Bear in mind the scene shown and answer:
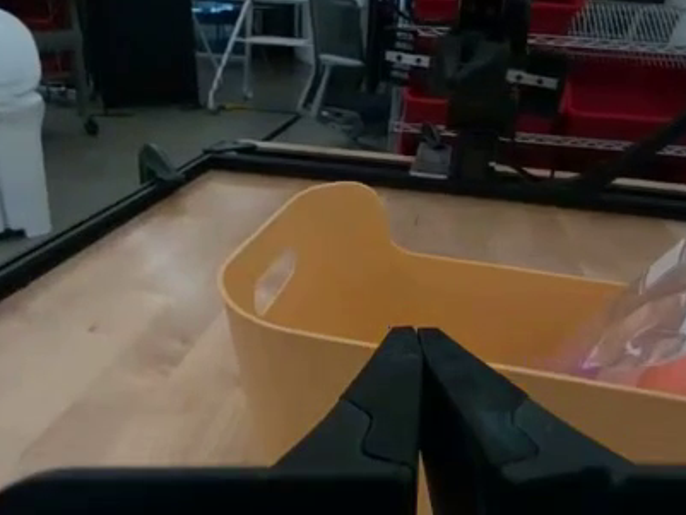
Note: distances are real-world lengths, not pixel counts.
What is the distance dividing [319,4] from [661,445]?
3457mm

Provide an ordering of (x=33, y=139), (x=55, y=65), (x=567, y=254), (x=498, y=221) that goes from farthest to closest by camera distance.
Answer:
(x=55, y=65) → (x=33, y=139) → (x=498, y=221) → (x=567, y=254)

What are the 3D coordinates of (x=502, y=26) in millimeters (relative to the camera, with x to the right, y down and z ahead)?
(157, -227, 536)

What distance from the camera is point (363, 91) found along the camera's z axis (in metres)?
3.202

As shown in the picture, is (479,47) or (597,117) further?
(597,117)

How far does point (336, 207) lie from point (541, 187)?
0.468 metres

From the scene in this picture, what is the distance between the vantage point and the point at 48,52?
11.764ft

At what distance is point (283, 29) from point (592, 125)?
3.553m

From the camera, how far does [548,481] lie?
0.154 ft

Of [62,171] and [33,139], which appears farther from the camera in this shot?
[62,171]

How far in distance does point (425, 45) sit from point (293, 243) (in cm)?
34.5

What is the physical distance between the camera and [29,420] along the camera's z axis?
330 millimetres

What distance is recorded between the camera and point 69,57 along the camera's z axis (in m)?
3.827

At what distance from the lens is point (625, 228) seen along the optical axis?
0.666m

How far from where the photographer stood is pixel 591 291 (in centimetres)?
35.1

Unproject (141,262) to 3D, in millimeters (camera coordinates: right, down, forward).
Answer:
(-186, 5, 521)

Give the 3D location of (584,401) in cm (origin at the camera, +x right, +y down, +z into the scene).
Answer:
(7.9, 4.7, 17.7)

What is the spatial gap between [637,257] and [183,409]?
1.607 ft

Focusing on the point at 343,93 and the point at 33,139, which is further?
the point at 343,93

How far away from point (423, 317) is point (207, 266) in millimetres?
232

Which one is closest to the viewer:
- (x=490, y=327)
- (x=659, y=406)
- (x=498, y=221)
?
(x=659, y=406)

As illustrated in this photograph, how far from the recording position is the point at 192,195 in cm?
69.5

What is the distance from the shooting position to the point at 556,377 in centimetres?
17.7
